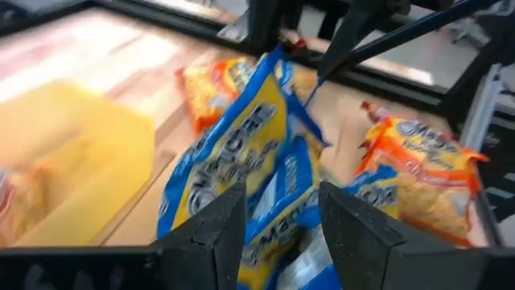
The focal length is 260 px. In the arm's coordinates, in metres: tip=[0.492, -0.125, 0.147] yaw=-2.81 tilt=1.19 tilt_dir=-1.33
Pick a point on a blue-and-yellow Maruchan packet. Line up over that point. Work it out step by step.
Blue-and-yellow Maruchan packet: pixel (272, 232)
Going straight down, the gripper lands at: (253, 260)
Offset right in the image ≈ 0.010 m
Offset up in the image ≈ 0.016 m
Image right, in the arm's axes = (cos(yaw), sin(yaw)) = (cos(-2.81), sin(-2.81)) = (-0.946, -0.326)
Image up, in the arm's axes = (-sin(yaw), cos(yaw)) = (0.326, -0.946)
Move = offset right × image right + offset up × image up = 0.010 × (-0.946, -0.326) + 0.016 × (0.326, -0.946) = (-0.004, -0.018) m
Goal = tip + move = (0.492, -0.125) + (-0.004, -0.018) = (0.488, -0.143) m
Length of the move = √((-0.004)² + (-0.018)²) = 0.018 m
Lined up to begin with (within 0.02 m)? 0.018 < 0.02, so yes
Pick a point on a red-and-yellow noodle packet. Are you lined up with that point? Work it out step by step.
Red-and-yellow noodle packet: pixel (433, 164)
Going straight down, the gripper lands at: (253, 260)
Offset right in the image ≈ 0.200 m
Offset up in the image ≈ 0.129 m
Image right, in the arm's axes = (cos(yaw), sin(yaw)) = (cos(-2.81), sin(-2.81)) = (-0.946, -0.326)
Image up, in the arm's axes = (-sin(yaw), cos(yaw)) = (0.326, -0.946)
Move = offset right × image right + offset up × image up = 0.200 × (-0.946, -0.326) + 0.129 × (0.326, -0.946) = (-0.147, -0.187) m
Goal = tip + move = (0.492, -0.125) + (-0.147, -0.187) = (0.345, -0.312) m
Length of the move = √((-0.147)² + (-0.187)²) = 0.238 m
Lined up (within 0.02 m)? 0.238 ≥ 0.02, so no
